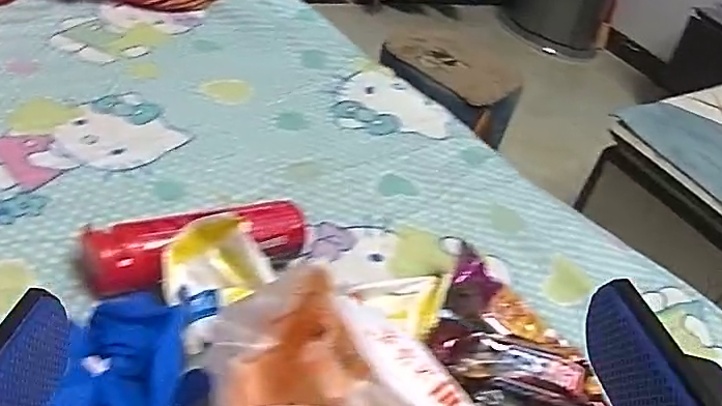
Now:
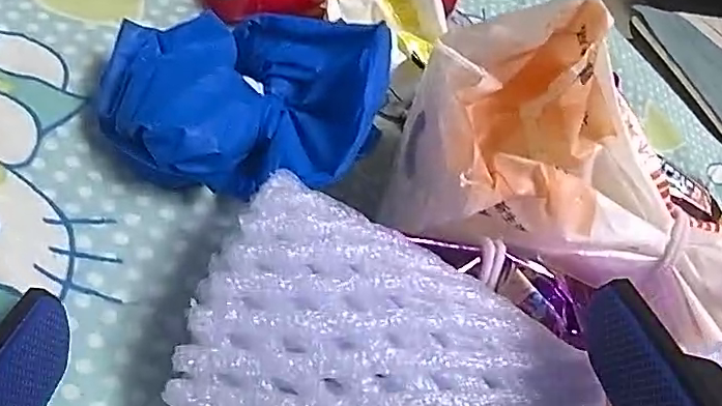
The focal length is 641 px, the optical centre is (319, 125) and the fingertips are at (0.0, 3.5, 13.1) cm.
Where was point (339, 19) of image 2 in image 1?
[178, 288]
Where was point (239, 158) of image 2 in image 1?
out of view
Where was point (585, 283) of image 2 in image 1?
out of view
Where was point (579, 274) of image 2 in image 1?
out of view
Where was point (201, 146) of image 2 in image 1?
out of view
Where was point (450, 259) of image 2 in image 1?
out of view
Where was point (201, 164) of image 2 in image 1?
out of view
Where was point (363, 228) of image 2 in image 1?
out of view
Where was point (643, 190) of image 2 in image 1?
out of view
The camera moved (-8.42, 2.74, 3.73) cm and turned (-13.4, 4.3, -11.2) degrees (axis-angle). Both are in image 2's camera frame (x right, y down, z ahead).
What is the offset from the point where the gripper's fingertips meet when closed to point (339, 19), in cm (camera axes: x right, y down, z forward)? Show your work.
In image 1: (178, 288)
Lens distortion: small
Corrected for the turn = (178, 288) rotated by (13.4, -4.3, 11.2) degrees = (117, 103)
Shift in x = 117 - 339 = -222 px
Pixels from centre = 117 - 319 = -202 px
Depth = (focal length · move right - pixels from centre · move ahead) / shift = (641 · (-8.42) - (-202) · 3.73) / (-222) = (-5397.22 - (-753.46)) / (-222) = -4643.76 / (-222) = 20.9 cm
Right of the camera = (x - centre x) · depth / focal length = (339 - 319) · 20.9 / 641 = 0.7 cm
Down from the camera = (y - centre y) · depth / focal length = (19 - 125) · 20.9 / 641 = -3.5 cm
From the fingertips = (right, down, depth) - fingertips = (0.7, -3.5, 20.9) - (0.0, 3.5, 13.1) = (0.7, -7.0, 7.8) cm
Between the fingers? no
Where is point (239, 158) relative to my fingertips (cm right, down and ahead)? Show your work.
In image 1: out of view, so can't triangulate
Depth by eye ≈ 15.2 cm
Right of the camera = (x - centre x) · depth / focal length = (239 - 319) · 15.2 / 641 = -1.9 cm
Down from the camera = (y - centre y) · depth / focal length = (158 - 125) · 15.2 / 641 = 0.8 cm
From the fingertips = (right, down, depth) - fingertips = (-1.9, 0.8, 15.2) - (0.0, 3.5, 13.1) = (-1.9, -2.7, 2.1) cm
Between the fingers? no
